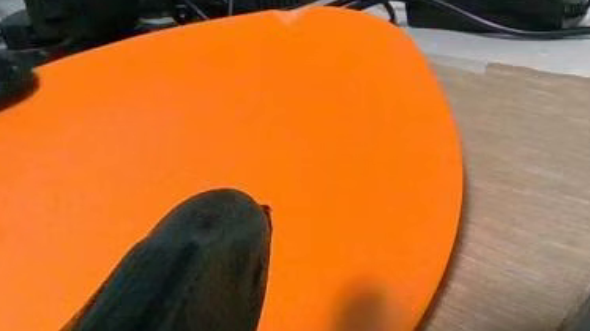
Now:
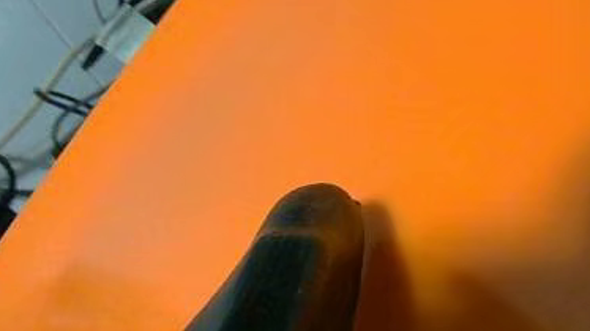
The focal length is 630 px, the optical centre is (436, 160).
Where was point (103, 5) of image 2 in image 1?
out of view
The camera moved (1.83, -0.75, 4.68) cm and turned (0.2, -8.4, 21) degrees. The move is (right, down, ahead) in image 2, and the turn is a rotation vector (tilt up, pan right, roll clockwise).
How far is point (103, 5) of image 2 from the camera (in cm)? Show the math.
Same point in image 1: out of view, so can't triangulate
Estimated depth ≈ 65.9 cm
